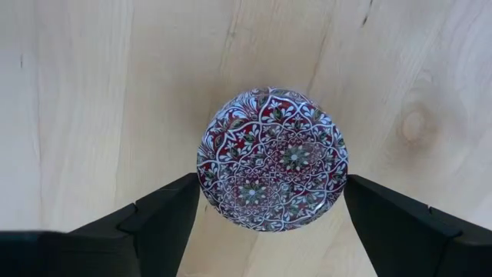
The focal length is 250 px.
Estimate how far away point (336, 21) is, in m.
0.116
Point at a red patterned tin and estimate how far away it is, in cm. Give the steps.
Pixel: (272, 158)
Endpoints: (211, 121), (334, 203)
Apparent size = √((334 − 211)² + (203 − 121)²) = 148 px
Real size ≈ 6.1 cm
Depth = focal length × real size / apparent size = 250 × 6.1 / 148 = 10.3 cm
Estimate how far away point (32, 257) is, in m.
0.036
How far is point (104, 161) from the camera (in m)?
0.148
